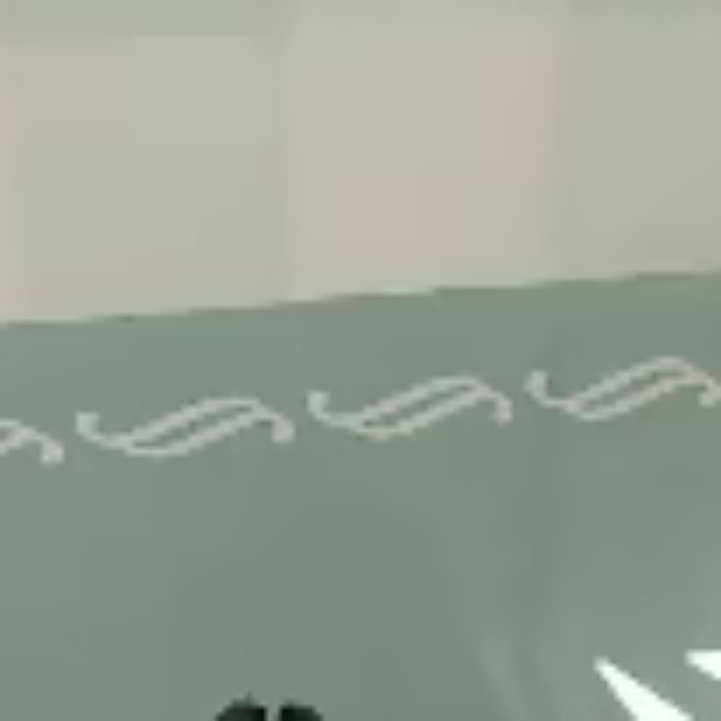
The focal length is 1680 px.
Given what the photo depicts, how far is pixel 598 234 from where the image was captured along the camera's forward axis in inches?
10.23

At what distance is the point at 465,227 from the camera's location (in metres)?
0.254

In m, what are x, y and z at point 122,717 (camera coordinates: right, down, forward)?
(-0.039, 0.058, 0.268)

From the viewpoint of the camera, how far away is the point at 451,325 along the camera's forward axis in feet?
0.849

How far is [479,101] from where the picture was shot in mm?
248

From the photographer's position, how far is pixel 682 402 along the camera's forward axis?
274 millimetres

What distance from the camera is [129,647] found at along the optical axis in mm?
264

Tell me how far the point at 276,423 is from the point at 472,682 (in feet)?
0.198

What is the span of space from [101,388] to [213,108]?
0.145 ft

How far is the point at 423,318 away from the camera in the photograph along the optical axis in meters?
0.257

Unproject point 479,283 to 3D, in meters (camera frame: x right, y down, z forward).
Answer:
(0.018, -0.012, 0.258)

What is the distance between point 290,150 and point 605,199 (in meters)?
0.049

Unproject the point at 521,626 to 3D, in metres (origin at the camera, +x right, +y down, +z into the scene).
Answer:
(0.027, 0.045, 0.281)

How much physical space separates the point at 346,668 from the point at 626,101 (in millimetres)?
100

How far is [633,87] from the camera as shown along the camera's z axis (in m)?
0.253

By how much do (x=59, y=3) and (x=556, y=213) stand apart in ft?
0.261

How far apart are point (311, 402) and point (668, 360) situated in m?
0.058

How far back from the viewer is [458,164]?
25.0 centimetres
